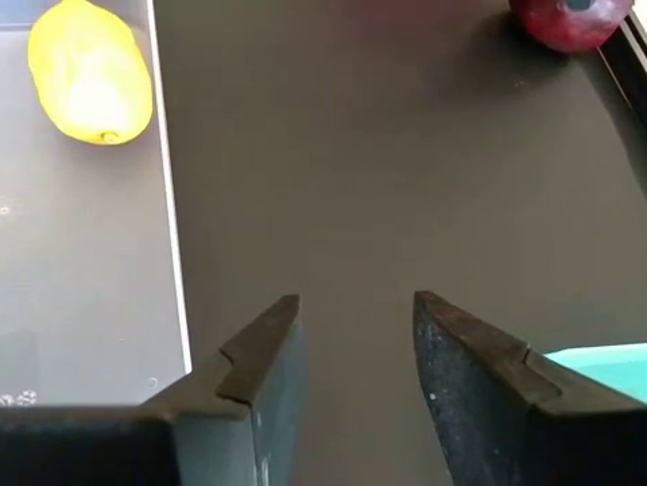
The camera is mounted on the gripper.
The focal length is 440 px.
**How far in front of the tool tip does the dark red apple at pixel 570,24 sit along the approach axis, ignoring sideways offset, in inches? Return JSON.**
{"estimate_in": 9}

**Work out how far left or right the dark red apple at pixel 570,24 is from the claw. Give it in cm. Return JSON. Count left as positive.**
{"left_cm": -17}

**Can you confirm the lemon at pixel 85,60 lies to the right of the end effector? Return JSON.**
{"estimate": false}

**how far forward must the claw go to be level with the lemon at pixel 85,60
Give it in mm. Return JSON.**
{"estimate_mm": 125}

